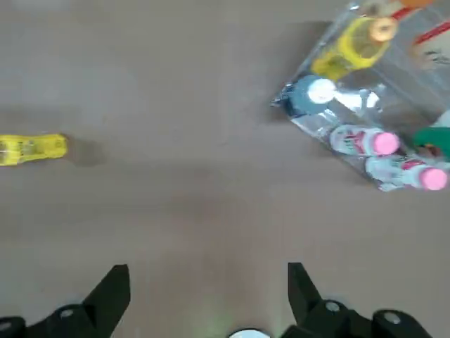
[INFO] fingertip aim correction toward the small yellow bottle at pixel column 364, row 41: right by 190 mm, up by 199 mm
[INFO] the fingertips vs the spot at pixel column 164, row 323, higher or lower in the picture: higher
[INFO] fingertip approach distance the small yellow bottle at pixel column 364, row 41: 225 mm
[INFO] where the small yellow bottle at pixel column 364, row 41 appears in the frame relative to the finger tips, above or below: above
